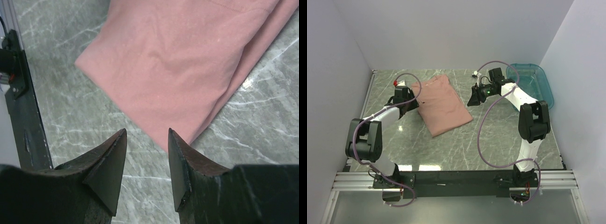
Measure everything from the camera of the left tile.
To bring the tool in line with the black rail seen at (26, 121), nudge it left.
